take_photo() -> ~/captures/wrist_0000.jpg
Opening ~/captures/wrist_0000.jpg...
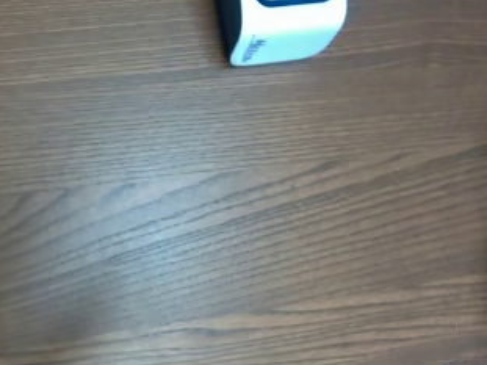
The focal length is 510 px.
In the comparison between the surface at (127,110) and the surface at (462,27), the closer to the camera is the surface at (127,110).
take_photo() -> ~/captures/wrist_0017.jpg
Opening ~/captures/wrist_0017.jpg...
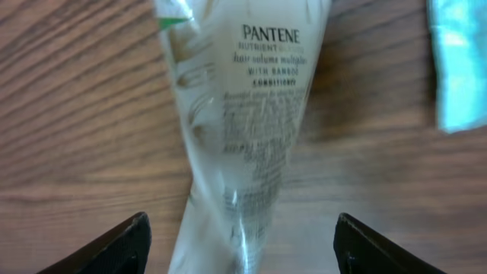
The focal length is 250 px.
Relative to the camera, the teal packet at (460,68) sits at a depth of 98mm.
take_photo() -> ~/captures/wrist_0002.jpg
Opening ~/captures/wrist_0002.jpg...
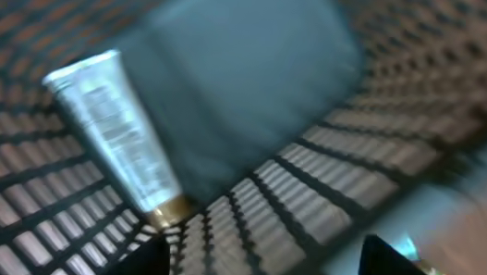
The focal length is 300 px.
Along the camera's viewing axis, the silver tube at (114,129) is 333mm out.
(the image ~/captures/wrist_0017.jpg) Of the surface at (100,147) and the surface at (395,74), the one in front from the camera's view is the surface at (395,74).
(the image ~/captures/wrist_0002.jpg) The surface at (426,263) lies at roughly 441mm from the camera.
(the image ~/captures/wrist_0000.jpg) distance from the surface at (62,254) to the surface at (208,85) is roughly 190mm
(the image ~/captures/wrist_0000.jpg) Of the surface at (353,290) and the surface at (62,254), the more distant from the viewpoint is the surface at (353,290).
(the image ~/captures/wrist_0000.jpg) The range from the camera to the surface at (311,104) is 475mm.
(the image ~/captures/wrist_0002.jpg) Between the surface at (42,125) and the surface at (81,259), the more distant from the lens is the surface at (42,125).
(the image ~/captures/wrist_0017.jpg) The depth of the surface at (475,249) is 129mm.
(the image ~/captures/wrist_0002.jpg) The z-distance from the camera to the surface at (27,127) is 288mm.
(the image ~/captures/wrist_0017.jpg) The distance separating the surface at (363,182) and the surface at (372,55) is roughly 63mm.
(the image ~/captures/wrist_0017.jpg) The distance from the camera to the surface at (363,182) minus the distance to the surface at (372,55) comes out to 21mm.
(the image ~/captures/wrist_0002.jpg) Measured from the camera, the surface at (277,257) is 194mm away.
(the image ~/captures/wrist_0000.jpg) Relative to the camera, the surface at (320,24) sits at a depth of 421mm.
